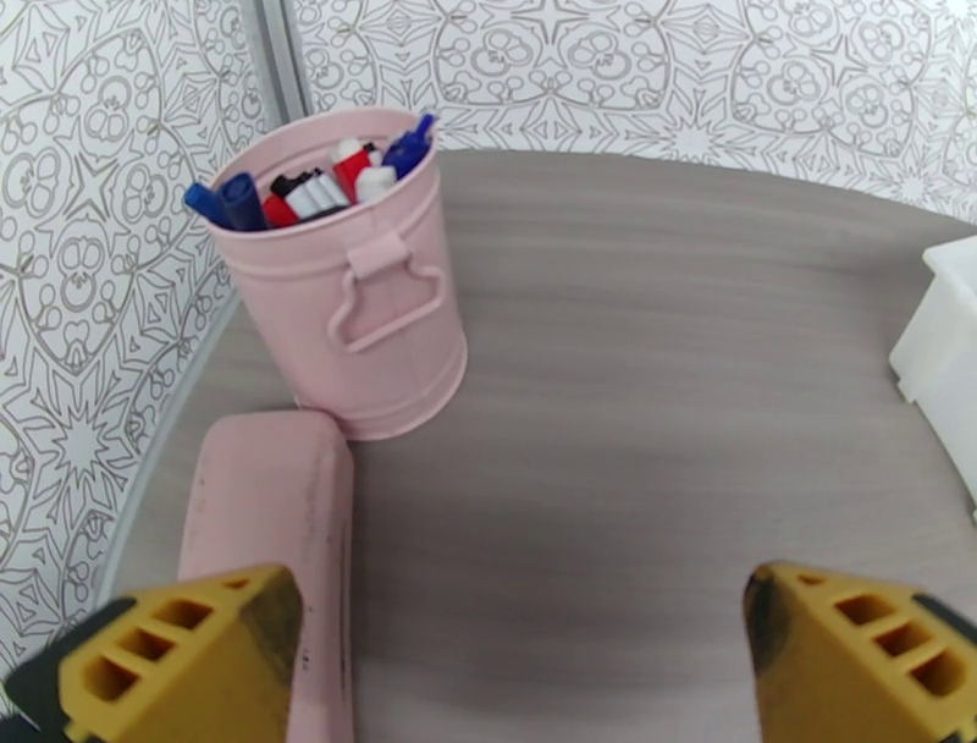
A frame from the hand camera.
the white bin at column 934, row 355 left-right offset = Right: 208 millimeters
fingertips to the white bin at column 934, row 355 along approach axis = 104 millimeters
